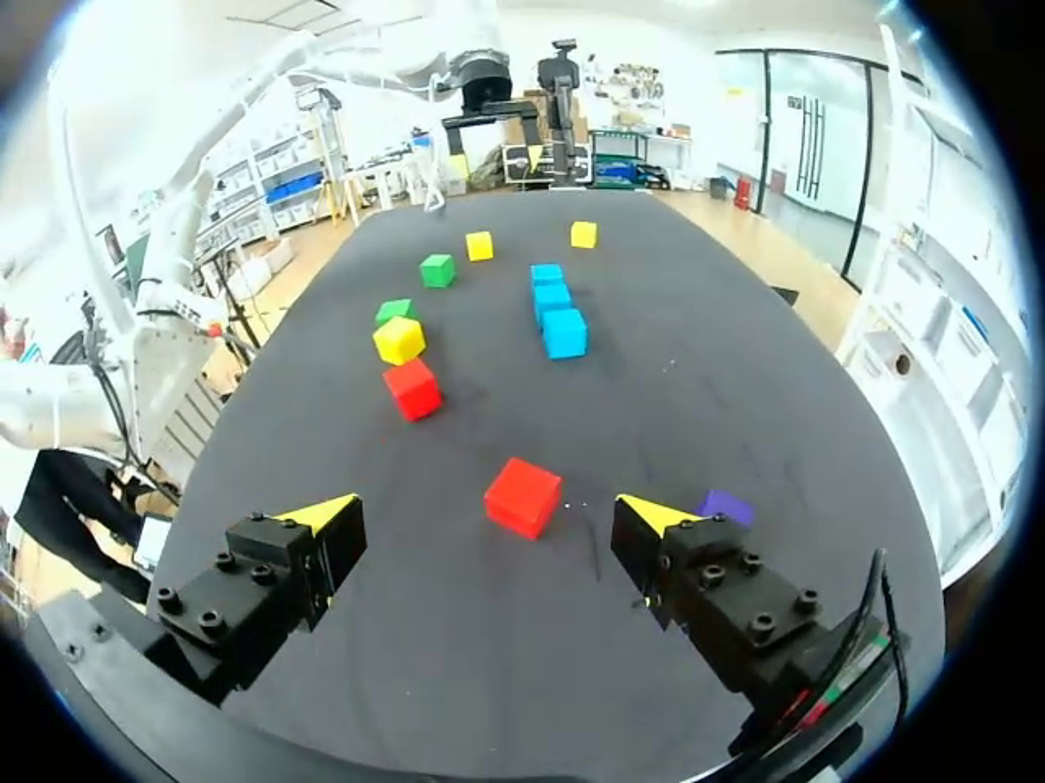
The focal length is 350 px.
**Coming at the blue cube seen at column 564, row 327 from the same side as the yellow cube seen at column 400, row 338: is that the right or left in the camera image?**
left

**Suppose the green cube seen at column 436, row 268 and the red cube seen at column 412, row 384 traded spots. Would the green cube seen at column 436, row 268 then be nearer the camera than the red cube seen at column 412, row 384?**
yes

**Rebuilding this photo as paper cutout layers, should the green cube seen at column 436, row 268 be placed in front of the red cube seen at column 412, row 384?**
no

